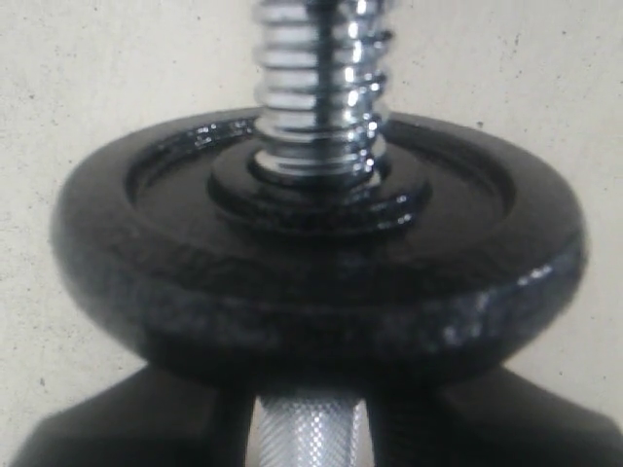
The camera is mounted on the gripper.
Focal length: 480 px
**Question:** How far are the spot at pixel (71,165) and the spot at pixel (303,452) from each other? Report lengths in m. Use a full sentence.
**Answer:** In the real scene, the spot at pixel (71,165) and the spot at pixel (303,452) are separated by 0.14 metres, point to point.

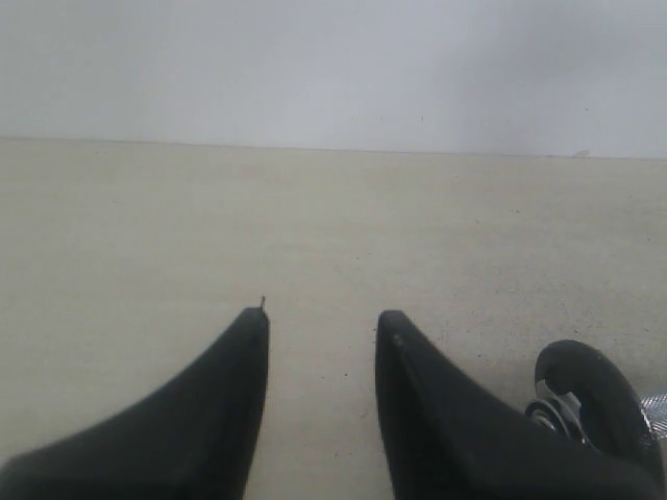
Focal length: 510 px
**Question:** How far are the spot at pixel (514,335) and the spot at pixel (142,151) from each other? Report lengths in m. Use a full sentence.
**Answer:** In the real scene, the spot at pixel (514,335) and the spot at pixel (142,151) are separated by 0.48 metres, point to point.

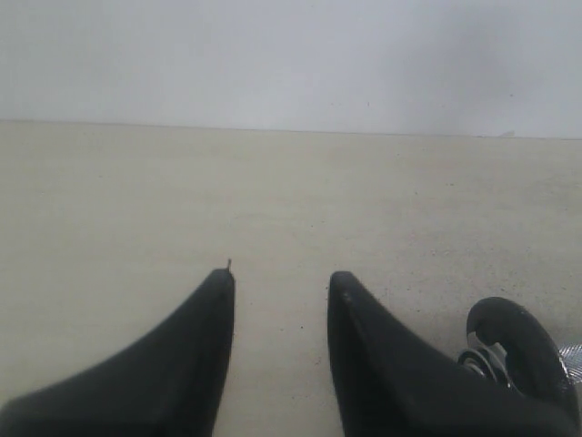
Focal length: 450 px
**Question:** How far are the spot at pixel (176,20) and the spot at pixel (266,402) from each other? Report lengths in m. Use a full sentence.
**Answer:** In the real scene, the spot at pixel (176,20) and the spot at pixel (266,402) are separated by 0.46 metres, point to point.

